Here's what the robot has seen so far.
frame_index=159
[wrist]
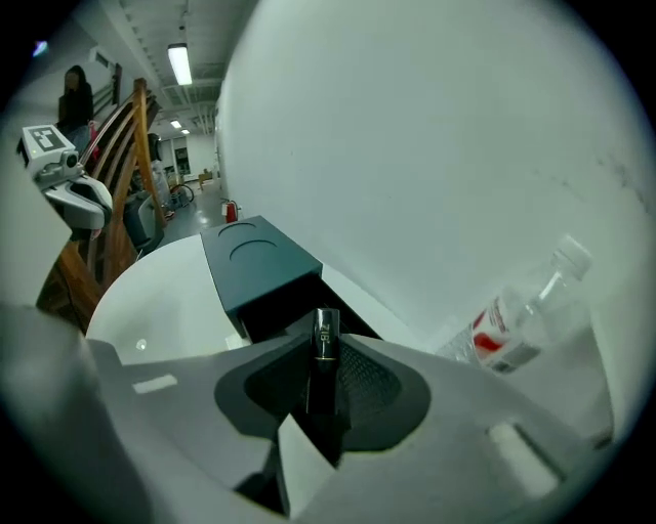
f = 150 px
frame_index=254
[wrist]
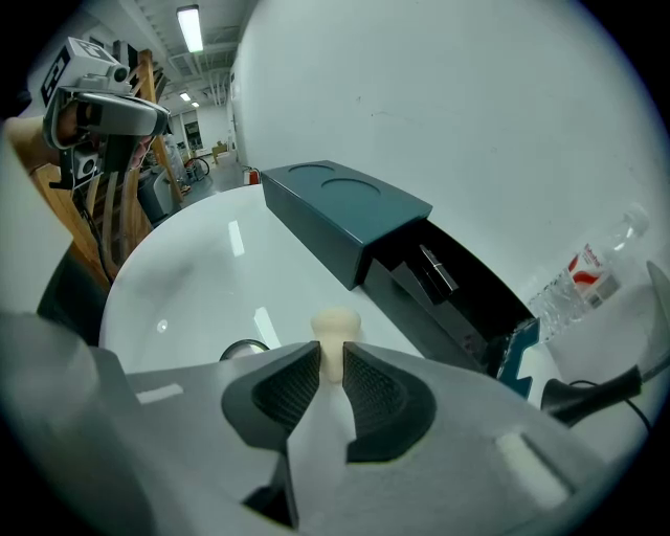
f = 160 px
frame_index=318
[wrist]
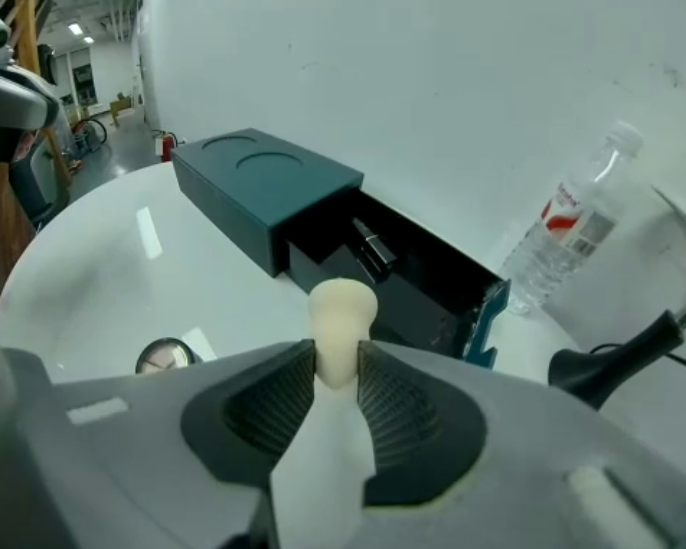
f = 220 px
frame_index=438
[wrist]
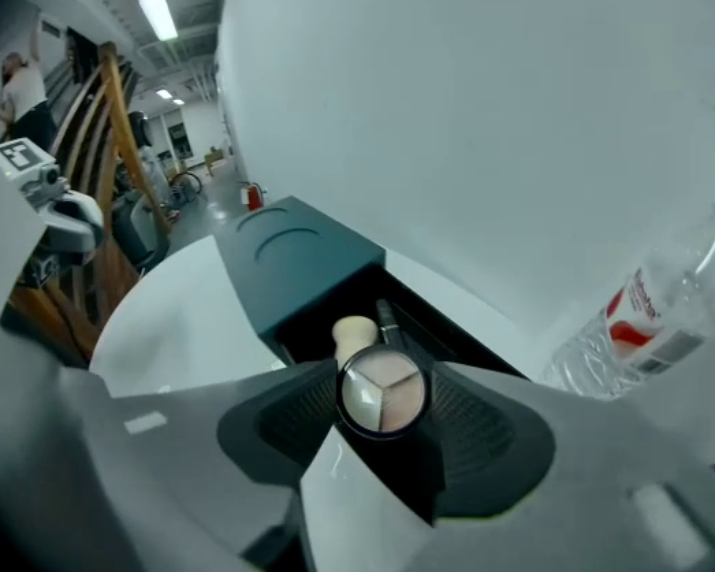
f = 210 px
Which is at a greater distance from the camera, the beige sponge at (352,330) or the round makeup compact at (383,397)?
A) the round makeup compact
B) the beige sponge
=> B
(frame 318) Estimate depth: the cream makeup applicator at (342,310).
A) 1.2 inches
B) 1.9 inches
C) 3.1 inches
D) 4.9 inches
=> D
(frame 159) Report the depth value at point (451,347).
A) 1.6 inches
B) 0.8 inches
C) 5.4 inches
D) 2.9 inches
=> C
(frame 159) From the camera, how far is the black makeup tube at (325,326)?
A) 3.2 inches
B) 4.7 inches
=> B
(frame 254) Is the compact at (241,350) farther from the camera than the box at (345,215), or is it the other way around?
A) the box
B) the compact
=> A
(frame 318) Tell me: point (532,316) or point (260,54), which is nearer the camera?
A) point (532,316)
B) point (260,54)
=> A
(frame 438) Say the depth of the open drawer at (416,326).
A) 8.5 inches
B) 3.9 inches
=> A
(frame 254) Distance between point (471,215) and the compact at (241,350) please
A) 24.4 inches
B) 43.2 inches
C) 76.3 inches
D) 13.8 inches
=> D
